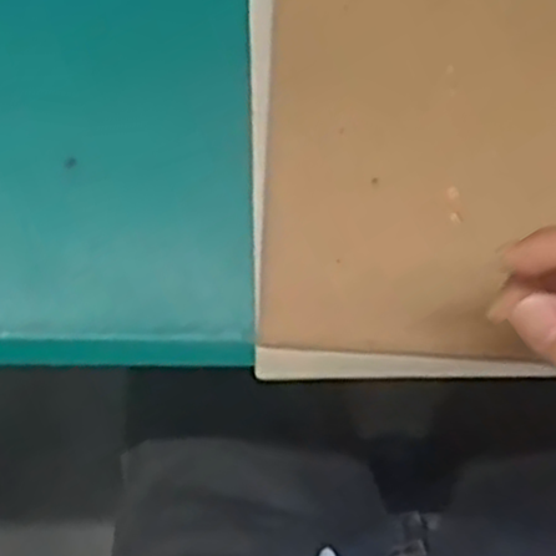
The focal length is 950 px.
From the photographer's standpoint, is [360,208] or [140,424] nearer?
[360,208]

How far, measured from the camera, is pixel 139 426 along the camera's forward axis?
2.109ft

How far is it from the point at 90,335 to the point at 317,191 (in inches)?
4.84

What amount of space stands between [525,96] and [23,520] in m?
0.876

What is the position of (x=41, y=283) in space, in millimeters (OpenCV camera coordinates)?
(-109, 2, 438)

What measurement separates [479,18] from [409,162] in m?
0.093

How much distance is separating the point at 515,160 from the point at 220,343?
0.533 feet

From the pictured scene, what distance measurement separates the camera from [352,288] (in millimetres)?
433

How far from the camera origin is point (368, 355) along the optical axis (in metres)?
0.428

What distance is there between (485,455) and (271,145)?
32.5 cm

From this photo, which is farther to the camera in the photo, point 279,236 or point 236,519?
point 236,519

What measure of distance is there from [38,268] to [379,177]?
166 mm

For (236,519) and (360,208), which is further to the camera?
(236,519)

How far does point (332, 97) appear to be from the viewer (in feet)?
1.473

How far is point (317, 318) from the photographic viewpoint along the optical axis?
1.413 feet

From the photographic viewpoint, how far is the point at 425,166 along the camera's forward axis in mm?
450

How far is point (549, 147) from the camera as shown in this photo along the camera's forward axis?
1.462 ft

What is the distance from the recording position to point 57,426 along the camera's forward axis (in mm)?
1138

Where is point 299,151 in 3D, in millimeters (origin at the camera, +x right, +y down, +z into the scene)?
(10, -60, 446)

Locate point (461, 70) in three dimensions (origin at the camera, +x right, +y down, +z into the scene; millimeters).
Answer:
(92, -104, 468)

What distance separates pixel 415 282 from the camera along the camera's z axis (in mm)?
434
